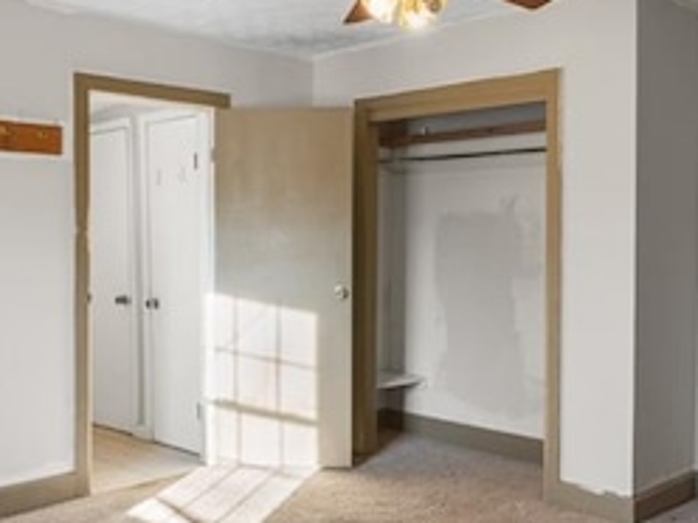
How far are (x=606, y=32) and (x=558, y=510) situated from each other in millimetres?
2247

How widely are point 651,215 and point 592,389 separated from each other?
854 mm

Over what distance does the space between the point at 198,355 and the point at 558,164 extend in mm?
2402

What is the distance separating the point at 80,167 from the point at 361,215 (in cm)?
172

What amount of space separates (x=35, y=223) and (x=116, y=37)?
1.07 meters

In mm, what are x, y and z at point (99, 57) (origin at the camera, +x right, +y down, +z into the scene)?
(-1263, -1035, 4413)

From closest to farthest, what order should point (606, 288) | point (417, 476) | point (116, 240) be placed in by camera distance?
point (606, 288) → point (417, 476) → point (116, 240)

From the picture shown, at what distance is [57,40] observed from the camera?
13.9ft

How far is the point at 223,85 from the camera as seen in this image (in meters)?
5.04

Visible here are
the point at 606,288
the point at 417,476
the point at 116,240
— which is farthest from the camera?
the point at 116,240

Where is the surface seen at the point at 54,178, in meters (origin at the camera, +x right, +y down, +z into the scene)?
(-1.42, -0.40, 4.22)

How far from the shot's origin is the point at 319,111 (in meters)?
5.02

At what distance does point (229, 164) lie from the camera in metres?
5.02

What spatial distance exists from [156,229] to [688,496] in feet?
11.0

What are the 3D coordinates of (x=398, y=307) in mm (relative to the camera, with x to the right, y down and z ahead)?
(327, 308, 5912)

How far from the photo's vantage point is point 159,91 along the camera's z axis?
4.69 metres

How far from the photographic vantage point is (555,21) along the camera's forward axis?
13.9 feet

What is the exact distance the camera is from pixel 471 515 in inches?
163

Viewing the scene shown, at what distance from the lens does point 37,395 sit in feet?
13.8

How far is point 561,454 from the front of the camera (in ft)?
14.0

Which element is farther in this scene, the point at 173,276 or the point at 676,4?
the point at 173,276

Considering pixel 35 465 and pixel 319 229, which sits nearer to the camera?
pixel 35 465

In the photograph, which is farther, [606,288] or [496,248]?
[496,248]
